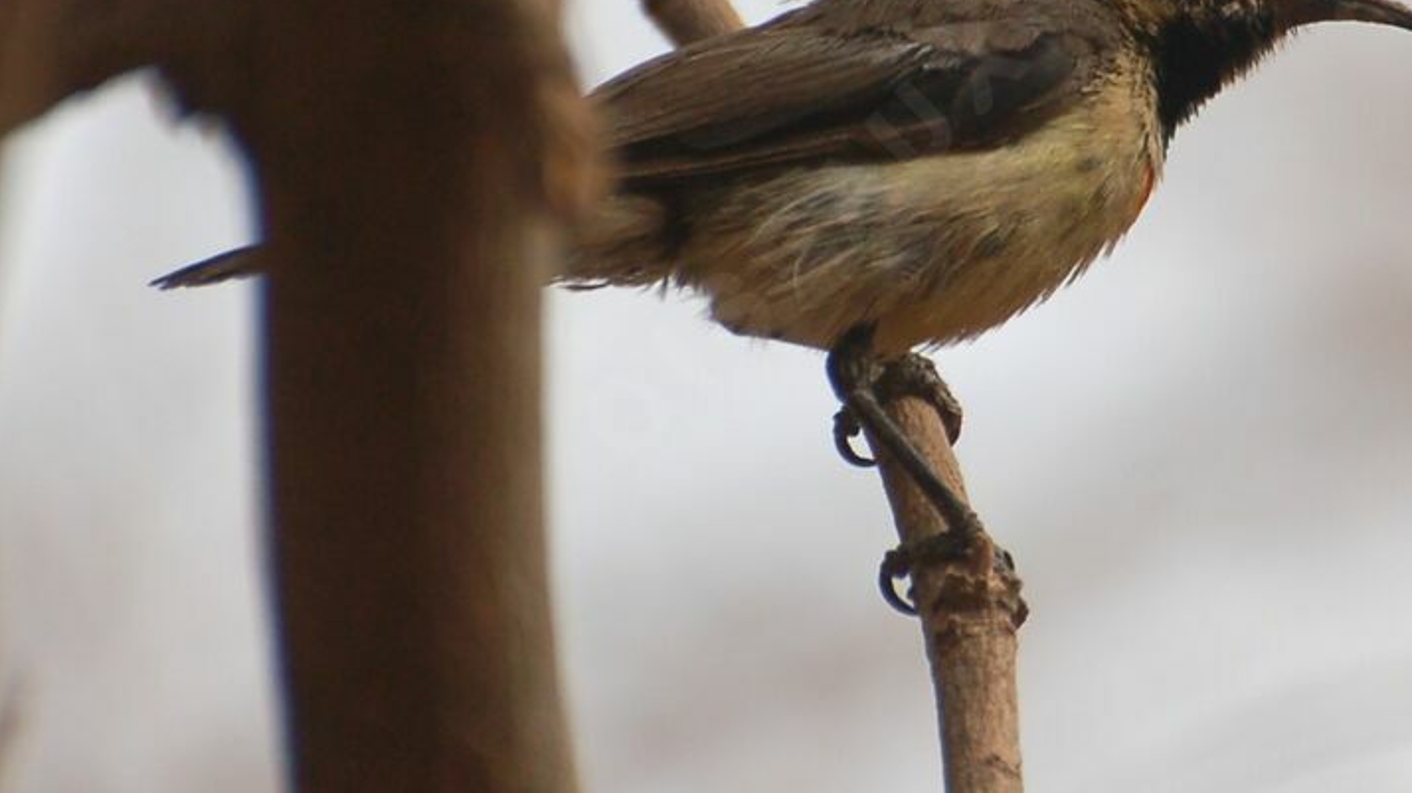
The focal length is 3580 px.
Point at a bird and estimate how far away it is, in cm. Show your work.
Location: (936, 133)
Edge pixels: (167, 285), (1393, 0)
Size in pixels = sqrt((1393 - 167)**2 + (285 - 0)**2) = 1259 px
Real size ~ 9.8 cm
Depth = focal length * real size / size in pixels = 3580 * 9.8 / 1259 = 27.9 cm
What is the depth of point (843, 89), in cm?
27.8
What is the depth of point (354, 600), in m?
0.153
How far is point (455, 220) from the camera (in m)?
0.152
